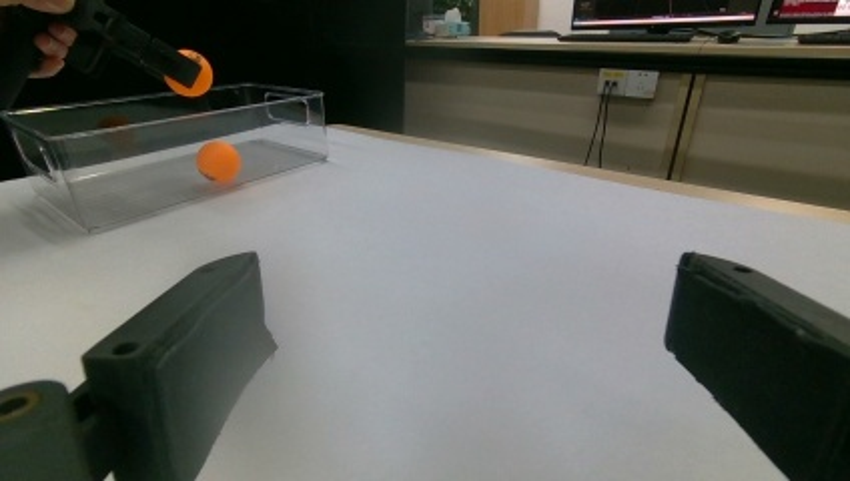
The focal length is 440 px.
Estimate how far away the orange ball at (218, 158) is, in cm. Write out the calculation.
True span ≈ 3.7 cm
Edge pixels: (218, 141), (218, 181)
Apparent span = 181 − 141 = 40 px
Distance = focal length × true span / apparent span = 440 × 3.7 / 40 = 40.7 cm
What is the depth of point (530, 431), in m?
0.175
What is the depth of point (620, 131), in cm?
145.0
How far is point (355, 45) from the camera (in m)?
1.255
